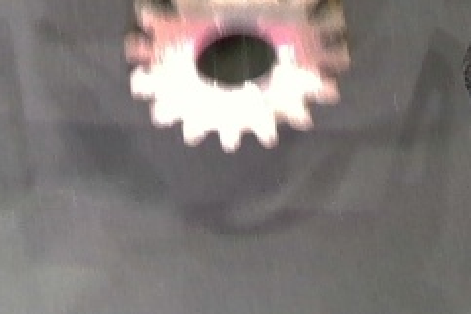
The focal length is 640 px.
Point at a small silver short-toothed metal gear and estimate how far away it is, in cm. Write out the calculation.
Pixel: (234, 48)
Edge pixels: (125, 40), (344, 18)
Apparent size = √((344 − 125)² + (40 − 18)²) = 220 px
Physical size ≈ 4.0 cm
Distance from the camera = focal length × physical size ÷ apparent size = 640 × 4.0 ÷ 220 = 11.6 cm
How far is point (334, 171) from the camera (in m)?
0.170
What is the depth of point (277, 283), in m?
0.198
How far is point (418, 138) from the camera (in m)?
0.163
